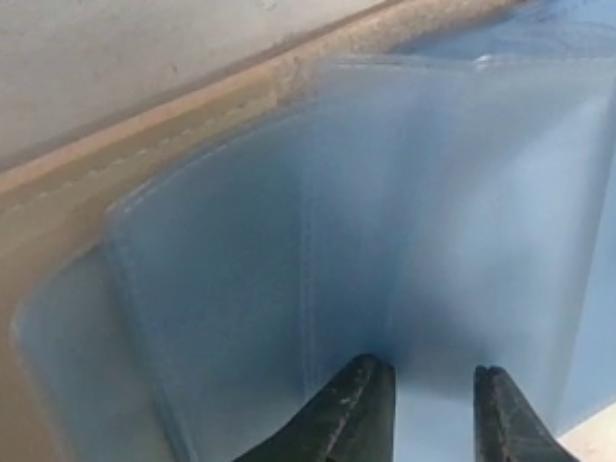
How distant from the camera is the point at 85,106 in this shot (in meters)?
0.115

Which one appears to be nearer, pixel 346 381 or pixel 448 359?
pixel 346 381

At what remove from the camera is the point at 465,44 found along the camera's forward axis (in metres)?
0.133

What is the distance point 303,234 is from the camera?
13.3 cm

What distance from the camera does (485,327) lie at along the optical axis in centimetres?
15.2

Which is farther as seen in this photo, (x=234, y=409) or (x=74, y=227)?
(x=234, y=409)

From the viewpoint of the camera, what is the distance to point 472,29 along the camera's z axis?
136 millimetres

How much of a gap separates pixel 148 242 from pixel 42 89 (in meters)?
0.023

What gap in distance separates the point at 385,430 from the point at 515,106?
0.168ft

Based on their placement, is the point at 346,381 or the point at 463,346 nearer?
the point at 346,381

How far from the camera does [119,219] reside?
0.396 ft

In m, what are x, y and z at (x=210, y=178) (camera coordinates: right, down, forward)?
(-0.012, -0.007, 0.124)

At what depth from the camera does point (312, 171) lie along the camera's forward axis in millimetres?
129

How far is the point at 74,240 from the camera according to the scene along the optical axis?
0.122m

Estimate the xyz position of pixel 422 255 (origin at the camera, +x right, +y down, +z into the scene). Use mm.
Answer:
(18, 4, 141)

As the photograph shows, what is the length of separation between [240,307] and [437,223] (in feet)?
0.102

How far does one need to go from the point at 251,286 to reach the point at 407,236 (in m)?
0.024

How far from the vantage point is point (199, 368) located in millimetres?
135

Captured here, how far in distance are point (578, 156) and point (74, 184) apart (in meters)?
0.076

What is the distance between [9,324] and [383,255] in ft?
0.167

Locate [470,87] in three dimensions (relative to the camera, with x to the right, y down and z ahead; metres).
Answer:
(0.023, -0.020, 0.131)
